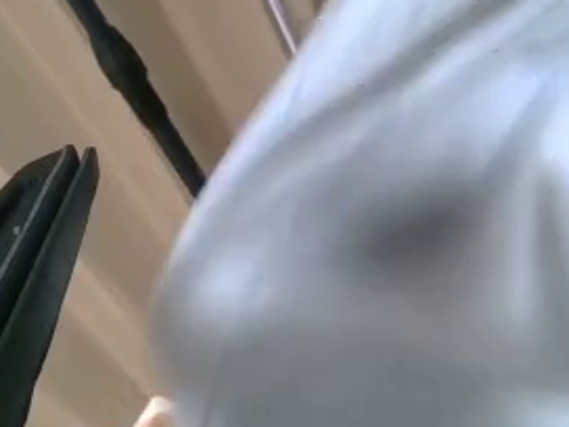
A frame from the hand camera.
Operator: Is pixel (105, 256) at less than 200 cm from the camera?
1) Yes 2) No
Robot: 1
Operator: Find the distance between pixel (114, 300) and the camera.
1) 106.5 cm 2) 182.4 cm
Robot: 1
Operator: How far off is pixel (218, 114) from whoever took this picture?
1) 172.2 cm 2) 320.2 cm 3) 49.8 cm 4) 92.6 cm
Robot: 4
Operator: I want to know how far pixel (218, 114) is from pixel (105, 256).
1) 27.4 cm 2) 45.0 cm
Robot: 1
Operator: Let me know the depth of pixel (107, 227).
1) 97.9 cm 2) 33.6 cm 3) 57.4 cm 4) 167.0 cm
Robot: 1
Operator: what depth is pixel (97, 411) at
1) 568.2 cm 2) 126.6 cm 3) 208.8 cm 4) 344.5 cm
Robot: 2
